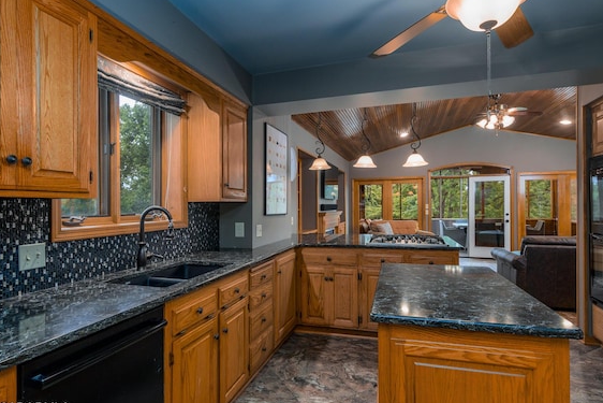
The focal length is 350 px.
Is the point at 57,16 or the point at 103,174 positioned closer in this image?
the point at 57,16

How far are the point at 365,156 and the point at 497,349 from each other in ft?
12.2

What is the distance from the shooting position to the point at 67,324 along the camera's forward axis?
3.68ft

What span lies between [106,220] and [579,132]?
3.99 metres

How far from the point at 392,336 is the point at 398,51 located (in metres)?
2.23

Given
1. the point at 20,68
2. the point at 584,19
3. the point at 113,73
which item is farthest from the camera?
the point at 584,19

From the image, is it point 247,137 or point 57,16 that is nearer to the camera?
point 57,16

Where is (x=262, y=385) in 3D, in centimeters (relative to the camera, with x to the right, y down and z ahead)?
(-28, 129, 244)

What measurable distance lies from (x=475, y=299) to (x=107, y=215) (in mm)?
2001

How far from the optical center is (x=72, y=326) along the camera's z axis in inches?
43.4

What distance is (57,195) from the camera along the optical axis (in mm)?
1338

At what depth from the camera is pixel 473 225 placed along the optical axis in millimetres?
8434

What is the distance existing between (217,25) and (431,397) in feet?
7.82

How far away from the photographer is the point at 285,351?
3.00m

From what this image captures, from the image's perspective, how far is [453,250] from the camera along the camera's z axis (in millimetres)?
3220

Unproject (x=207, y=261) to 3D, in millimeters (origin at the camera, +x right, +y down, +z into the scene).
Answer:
(-646, 411, 2368)

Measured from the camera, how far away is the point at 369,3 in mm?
2087

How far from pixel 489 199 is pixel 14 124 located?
8998mm

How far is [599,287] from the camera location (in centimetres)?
305

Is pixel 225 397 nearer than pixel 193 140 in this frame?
Yes

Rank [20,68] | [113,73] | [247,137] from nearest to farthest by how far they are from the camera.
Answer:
[20,68]
[113,73]
[247,137]

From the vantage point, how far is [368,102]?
3.09 metres

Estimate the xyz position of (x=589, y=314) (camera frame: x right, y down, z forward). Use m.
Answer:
(2.60, 1.02, 3.21)
